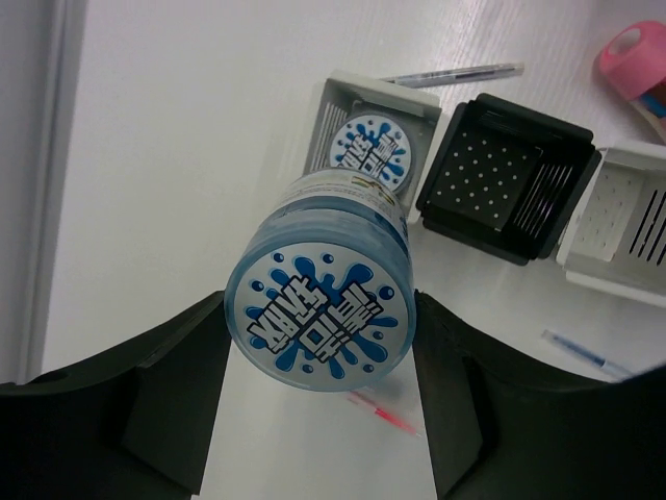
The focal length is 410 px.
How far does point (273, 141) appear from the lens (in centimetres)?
37.3

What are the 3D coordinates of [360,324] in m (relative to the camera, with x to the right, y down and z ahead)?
(0.008, 0.024, 0.132)

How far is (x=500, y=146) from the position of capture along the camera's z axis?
334 mm

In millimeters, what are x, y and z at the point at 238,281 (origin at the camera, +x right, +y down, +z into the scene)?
(-31, 10, 130)

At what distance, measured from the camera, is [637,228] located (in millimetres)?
316

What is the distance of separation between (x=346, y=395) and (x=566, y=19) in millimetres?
376

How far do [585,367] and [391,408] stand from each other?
0.18 m

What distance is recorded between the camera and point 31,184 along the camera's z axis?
456mm

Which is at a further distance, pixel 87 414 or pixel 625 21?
pixel 625 21

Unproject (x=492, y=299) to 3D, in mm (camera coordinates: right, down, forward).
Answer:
(139, 44, 362)

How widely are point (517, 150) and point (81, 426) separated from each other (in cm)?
34.6

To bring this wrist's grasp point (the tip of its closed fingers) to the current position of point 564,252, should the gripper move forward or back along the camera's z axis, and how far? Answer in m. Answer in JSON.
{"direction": "forward", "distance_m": 0.092}

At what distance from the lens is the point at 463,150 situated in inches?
13.41

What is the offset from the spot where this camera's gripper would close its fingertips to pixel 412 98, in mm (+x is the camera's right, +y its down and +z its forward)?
(52, -109, 92)

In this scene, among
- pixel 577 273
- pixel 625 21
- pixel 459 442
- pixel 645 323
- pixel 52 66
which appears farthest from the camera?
pixel 52 66

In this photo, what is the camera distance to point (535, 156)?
1.080 ft

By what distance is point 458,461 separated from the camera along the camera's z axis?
9.0 centimetres

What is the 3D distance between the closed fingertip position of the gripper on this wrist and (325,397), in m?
0.30

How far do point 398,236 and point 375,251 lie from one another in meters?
0.03

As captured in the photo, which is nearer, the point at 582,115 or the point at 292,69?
the point at 582,115

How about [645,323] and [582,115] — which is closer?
[582,115]

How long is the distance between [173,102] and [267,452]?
377 mm

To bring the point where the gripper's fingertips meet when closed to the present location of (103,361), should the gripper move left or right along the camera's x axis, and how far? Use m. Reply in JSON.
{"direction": "left", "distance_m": 0.041}

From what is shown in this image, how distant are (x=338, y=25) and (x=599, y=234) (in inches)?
10.93

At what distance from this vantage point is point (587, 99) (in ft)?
1.03

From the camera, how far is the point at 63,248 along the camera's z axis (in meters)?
0.45

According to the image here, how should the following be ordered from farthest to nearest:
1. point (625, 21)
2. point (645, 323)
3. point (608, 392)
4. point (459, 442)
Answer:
point (645, 323)
point (625, 21)
point (459, 442)
point (608, 392)
